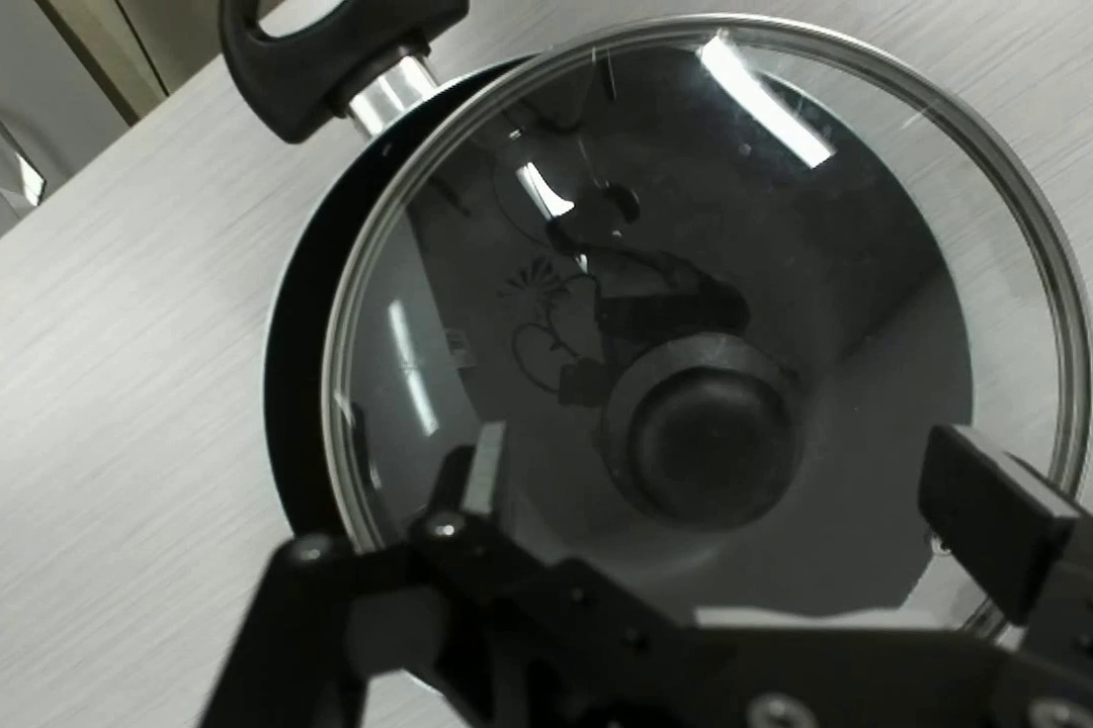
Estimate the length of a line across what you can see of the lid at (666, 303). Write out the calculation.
Real span ≈ 22.8 cm
Edges: (360, 235), (1091, 398)
Apparent span = √((1091 − 360)² + (398 − 235)²) = 749 px
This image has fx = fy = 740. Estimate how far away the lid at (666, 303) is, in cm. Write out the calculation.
Depth = focal length × real span ÷ apparent span = 740 × 22.8 ÷ 749 = 22.5 cm
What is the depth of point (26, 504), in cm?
39.2
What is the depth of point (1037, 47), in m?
0.334
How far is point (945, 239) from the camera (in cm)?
34.6
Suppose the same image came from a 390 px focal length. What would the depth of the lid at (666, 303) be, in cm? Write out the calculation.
Depth = focal length × real span ÷ apparent span = 390 × 22.8 ÷ 749 = 11.9 cm
